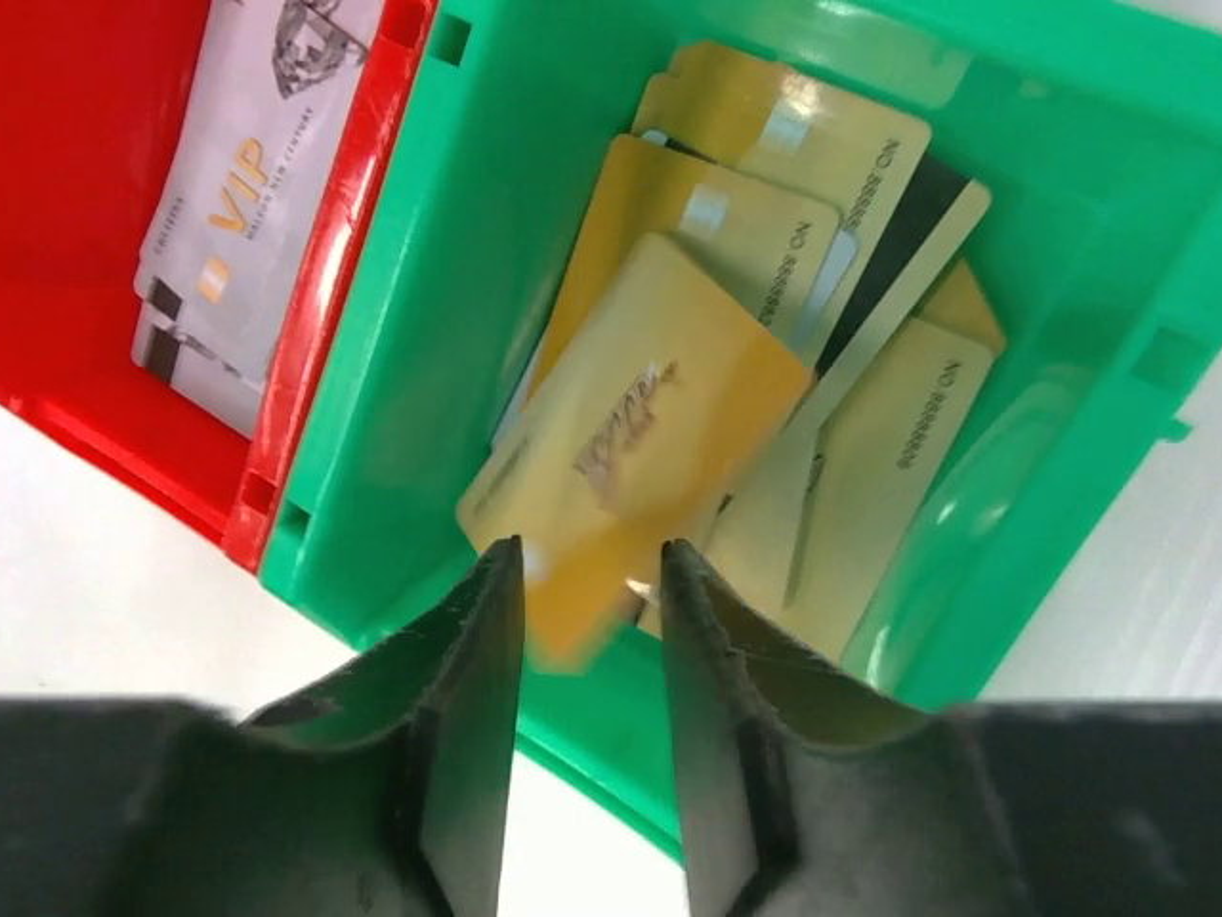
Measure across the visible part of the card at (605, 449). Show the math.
Real size ≈ 4.1 cm
Opposite edges: (535, 394), (697, 522)
Size in pixels = √((697 - 535)² + (522 - 394)²) = 206 px
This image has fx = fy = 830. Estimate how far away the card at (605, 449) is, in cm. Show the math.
Distance = focal length · real size / size in pixels = 830 · 4.1 / 206 = 16.5 cm
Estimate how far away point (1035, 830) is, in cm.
3.1
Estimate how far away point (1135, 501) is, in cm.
17.2
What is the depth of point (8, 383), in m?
0.218
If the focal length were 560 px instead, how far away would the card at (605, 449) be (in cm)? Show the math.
Distance = focal length · real size / size in pixels = 560 · 4.1 / 206 = 11.1 cm
